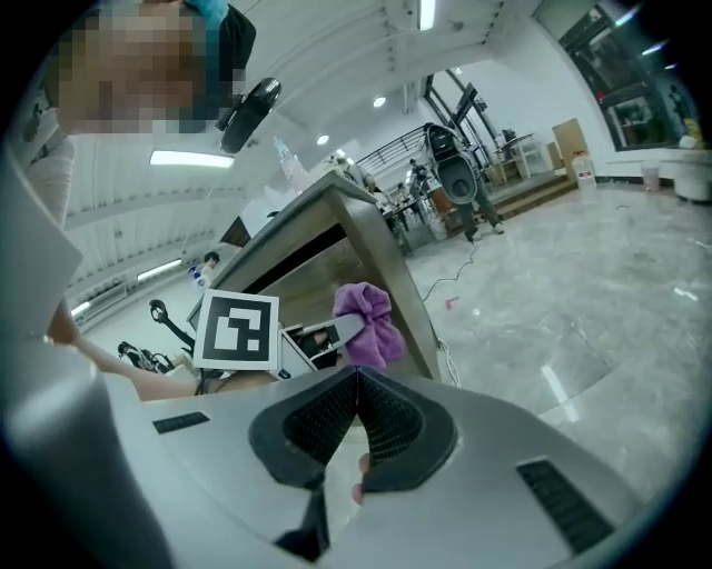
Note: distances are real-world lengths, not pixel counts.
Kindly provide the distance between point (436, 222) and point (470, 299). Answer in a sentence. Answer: The vector from point (436, 222) to point (470, 299) has a length of 183.2cm.
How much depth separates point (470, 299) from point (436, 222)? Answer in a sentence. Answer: The distance from the camera to point (436, 222) exceeds that to point (470, 299) by 142.5cm.
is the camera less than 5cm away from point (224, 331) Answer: no
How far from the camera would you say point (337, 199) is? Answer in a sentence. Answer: Point (337, 199) sits 22.2cm from the camera.
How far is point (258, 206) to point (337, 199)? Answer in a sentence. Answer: As the crow flies, point (258, 206) to point (337, 199) is 386.6cm.
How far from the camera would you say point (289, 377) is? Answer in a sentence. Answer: The z-distance from the camera to point (289, 377) is 12.2cm.
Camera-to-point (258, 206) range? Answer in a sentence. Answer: The range from the camera to point (258, 206) is 310.1cm.
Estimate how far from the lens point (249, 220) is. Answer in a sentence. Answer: Point (249, 220) lies at roughly 344.5cm from the camera.
